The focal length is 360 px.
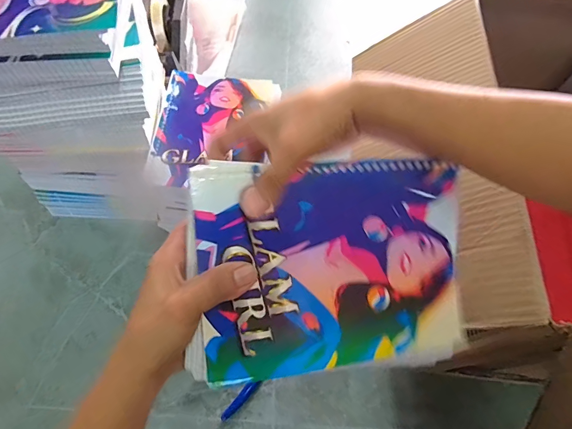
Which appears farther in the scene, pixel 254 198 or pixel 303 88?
pixel 303 88

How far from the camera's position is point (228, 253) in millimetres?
247

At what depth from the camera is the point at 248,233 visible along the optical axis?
250 millimetres

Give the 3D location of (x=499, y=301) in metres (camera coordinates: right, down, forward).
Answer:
(0.169, 0.069, 0.297)

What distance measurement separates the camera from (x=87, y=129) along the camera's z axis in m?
0.431

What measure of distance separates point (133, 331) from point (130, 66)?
29.1 cm

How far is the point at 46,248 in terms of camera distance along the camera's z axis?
58.3 cm

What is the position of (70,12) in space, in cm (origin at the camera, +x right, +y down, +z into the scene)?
(-20.1, -18.8, 33.0)

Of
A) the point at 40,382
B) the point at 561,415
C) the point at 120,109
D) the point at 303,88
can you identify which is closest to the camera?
the point at 561,415

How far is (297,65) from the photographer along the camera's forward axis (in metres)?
0.809

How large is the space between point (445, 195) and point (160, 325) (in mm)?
227

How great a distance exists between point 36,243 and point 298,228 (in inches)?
21.15

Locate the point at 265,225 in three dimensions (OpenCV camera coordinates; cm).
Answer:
(-1.5, 0.8, 25.2)

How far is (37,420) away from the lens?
462 millimetres

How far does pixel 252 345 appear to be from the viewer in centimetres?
24.6

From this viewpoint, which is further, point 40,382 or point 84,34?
point 40,382

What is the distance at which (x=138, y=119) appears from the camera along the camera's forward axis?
422 millimetres

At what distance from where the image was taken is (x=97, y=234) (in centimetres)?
60.6

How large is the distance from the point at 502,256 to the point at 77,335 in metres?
0.553

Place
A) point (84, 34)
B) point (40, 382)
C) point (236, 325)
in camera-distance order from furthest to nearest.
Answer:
point (40, 382)
point (84, 34)
point (236, 325)

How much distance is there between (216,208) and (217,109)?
0.307m

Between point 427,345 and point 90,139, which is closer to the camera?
point 427,345

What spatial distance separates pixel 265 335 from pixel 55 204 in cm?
50.8
